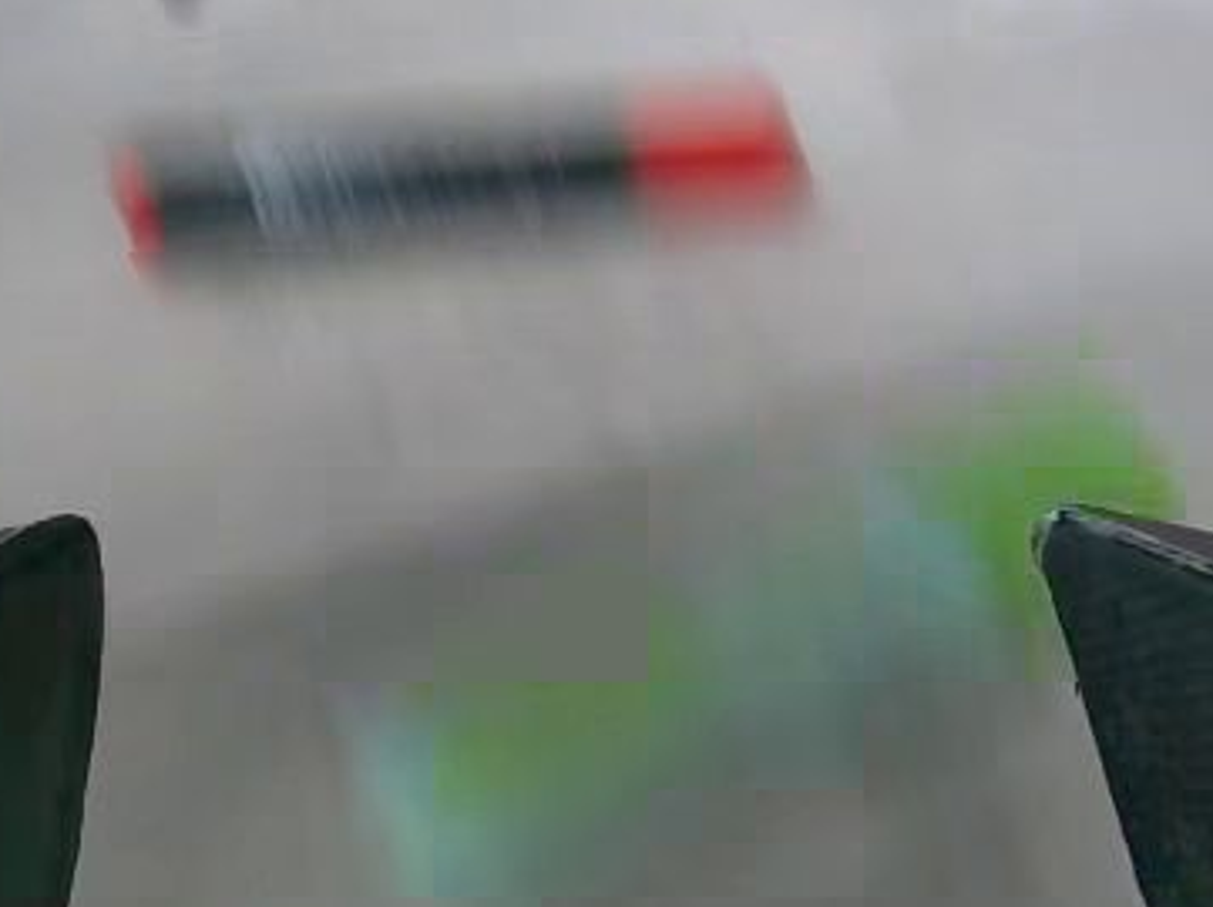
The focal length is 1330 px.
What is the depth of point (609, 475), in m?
0.18
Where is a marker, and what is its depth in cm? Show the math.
Location: (677, 152)
Endpoints: (119, 201), (799, 144)
Apparent size = √((799 - 119)² + (201 - 144)²) = 682 px
Physical size ≈ 12.5 cm
Distance = focal length × physical size / apparent size = 1330 × 12.5 / 682 = 24.4 cm
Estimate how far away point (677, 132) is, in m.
0.24
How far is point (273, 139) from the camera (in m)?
0.26
